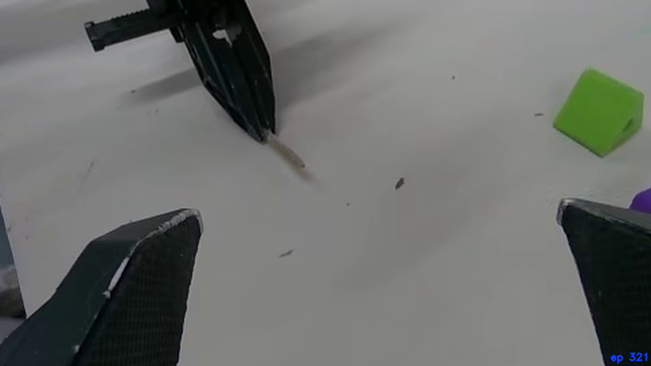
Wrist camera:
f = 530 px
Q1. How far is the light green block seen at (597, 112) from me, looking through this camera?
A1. 24.4 cm

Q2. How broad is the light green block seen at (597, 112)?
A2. 3.7 cm

